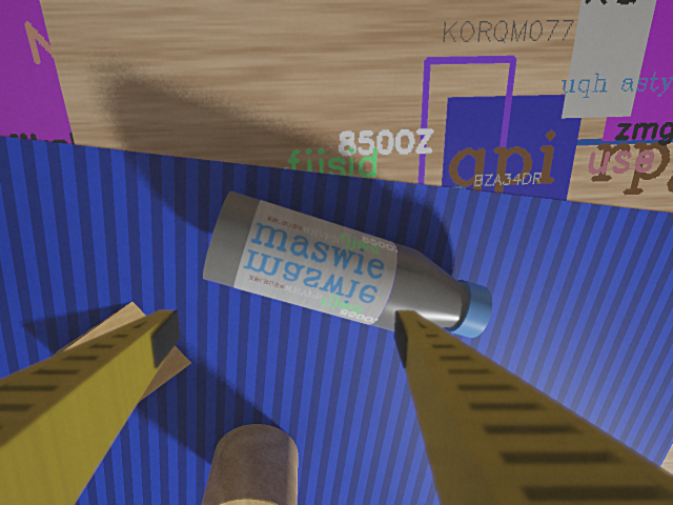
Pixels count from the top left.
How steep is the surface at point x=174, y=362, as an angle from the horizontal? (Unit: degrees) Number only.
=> 14
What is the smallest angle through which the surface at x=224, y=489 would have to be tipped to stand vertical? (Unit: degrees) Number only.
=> 0
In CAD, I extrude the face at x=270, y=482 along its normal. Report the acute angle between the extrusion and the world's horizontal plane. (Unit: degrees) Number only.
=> 0
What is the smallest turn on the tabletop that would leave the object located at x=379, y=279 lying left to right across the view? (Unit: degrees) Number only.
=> 19
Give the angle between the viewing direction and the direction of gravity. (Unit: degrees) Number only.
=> 21
